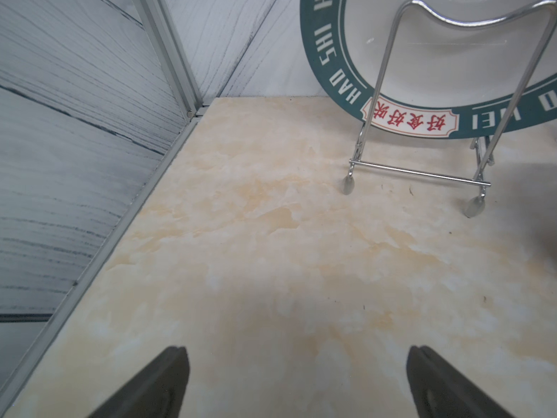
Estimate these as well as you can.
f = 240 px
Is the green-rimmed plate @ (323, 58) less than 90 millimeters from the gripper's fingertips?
No.
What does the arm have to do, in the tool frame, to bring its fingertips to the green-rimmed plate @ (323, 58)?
25 millimeters to the right, 107 millimeters up and 149 millimeters forward.
